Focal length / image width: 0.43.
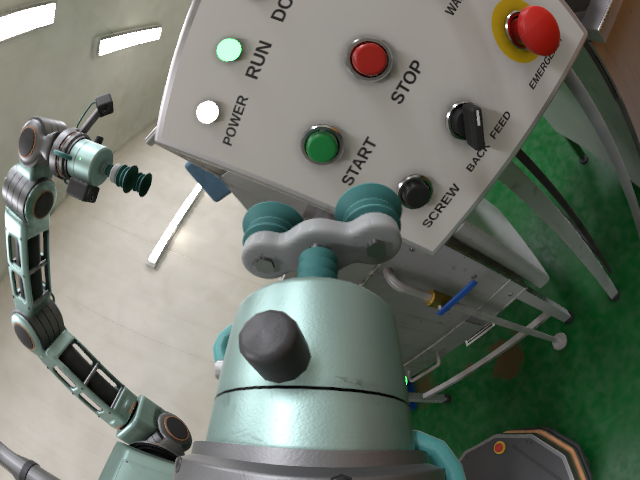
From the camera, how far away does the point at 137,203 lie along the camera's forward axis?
2815 mm

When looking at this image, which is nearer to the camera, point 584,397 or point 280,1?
point 280,1

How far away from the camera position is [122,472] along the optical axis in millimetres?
237

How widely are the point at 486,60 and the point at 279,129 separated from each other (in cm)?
18.5

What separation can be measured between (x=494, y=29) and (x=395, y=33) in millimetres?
88

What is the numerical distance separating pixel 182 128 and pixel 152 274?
2.75m

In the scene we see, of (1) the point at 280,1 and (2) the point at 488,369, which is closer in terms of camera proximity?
(1) the point at 280,1

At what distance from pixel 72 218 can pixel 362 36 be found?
3550mm

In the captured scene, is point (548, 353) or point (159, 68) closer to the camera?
point (548, 353)

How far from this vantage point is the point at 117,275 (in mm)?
2192

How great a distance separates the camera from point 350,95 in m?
0.19

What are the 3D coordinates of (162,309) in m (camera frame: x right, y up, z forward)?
(-1.497, -0.660, 2.242)

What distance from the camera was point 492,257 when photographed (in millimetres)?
553

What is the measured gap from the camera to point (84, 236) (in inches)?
86.93

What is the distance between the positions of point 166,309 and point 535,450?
277.8 cm

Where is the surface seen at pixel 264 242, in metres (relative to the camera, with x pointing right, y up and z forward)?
(-0.023, -0.001, 0.112)

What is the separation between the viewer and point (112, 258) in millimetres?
2262

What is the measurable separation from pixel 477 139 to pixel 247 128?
0.18 metres

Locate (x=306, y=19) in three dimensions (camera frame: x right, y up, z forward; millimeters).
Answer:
(-10, 160, 153)

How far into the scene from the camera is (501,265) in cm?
58.0

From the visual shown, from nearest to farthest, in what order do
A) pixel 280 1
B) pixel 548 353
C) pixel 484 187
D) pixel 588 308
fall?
pixel 280 1, pixel 484 187, pixel 588 308, pixel 548 353

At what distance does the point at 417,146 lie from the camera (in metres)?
0.21

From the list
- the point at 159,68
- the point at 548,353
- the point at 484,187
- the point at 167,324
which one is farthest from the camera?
the point at 159,68
